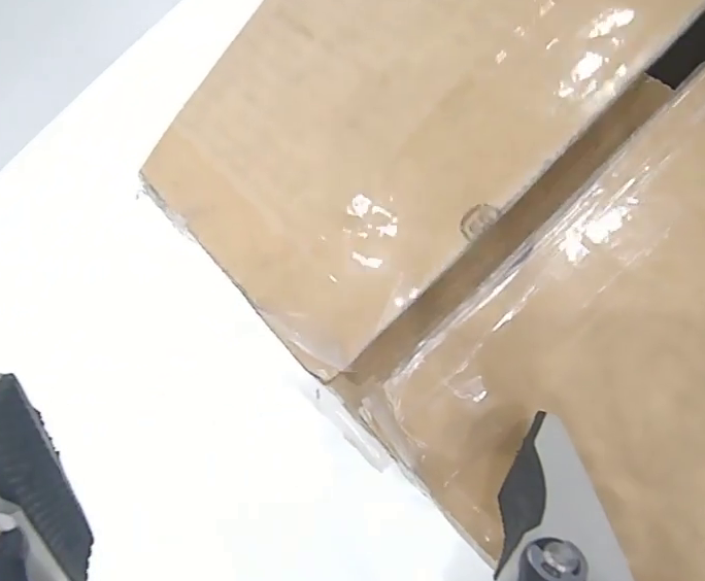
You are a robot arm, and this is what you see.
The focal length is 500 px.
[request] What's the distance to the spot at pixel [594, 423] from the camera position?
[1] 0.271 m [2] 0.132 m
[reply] [2] 0.132 m
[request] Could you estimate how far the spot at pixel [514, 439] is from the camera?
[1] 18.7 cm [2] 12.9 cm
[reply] [2] 12.9 cm
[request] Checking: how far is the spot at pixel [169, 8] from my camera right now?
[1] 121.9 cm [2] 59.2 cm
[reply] [1] 121.9 cm
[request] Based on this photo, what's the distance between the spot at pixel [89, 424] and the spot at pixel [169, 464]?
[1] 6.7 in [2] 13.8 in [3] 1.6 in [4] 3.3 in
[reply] [4] 3.3 in
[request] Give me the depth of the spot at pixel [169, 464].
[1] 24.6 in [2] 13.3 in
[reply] [2] 13.3 in
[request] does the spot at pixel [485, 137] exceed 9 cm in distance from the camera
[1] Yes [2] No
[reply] [1] Yes
